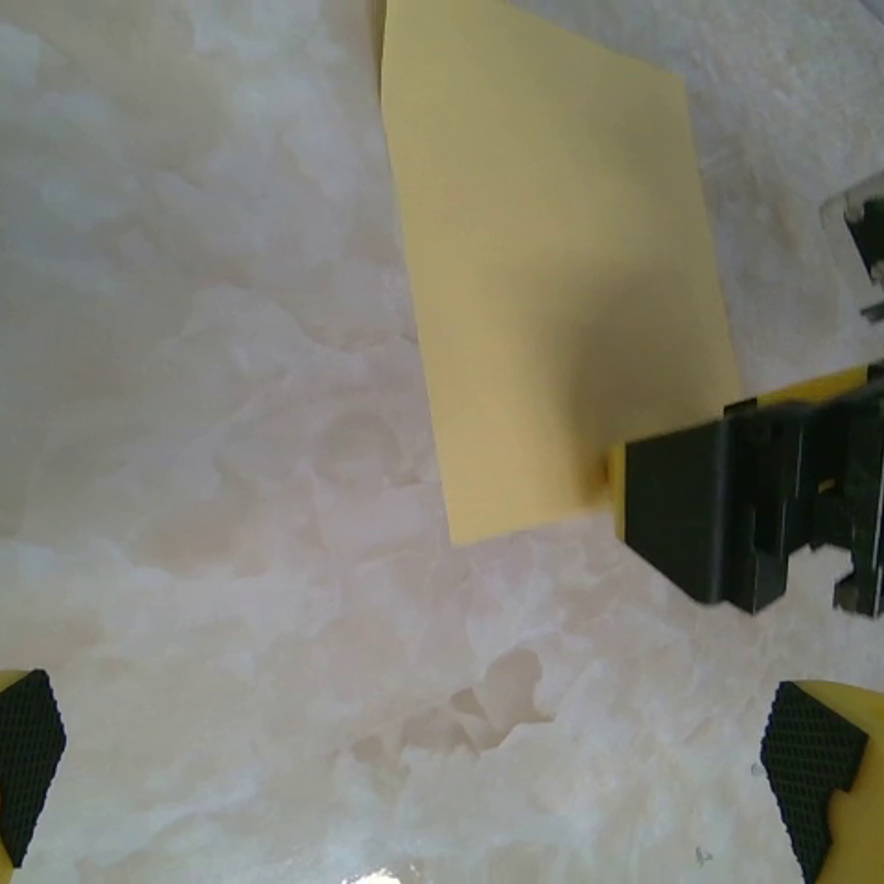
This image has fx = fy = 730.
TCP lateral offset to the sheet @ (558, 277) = Right 2 inches.
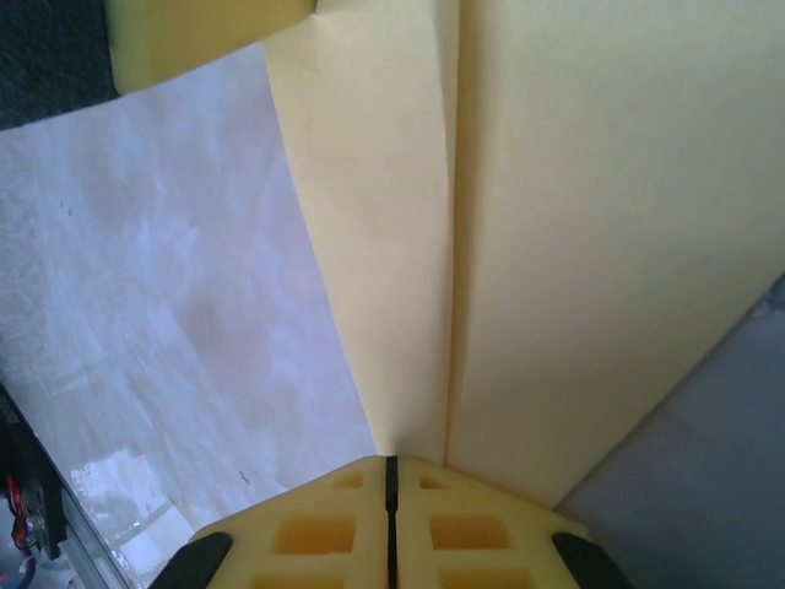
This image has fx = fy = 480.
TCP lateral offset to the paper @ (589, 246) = Right 1 inch.
